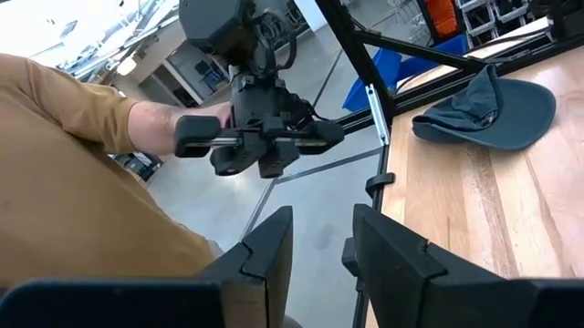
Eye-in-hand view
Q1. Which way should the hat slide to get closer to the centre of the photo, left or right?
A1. left

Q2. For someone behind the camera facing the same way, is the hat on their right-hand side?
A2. yes

